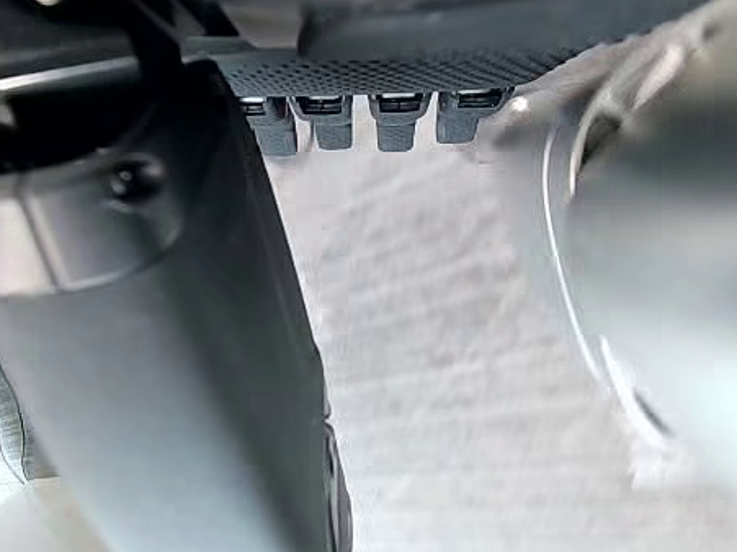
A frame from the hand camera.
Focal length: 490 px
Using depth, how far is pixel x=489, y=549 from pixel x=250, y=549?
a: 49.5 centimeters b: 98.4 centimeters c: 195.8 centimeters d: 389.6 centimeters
b

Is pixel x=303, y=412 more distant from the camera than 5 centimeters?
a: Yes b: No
a

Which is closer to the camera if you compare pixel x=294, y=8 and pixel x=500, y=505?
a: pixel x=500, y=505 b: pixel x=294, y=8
b

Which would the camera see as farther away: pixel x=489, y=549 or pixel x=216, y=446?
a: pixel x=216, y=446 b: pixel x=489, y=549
b

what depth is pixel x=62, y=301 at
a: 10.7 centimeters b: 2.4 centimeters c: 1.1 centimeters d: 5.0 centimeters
d

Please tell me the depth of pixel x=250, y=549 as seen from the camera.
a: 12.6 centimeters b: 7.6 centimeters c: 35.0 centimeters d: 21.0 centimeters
b

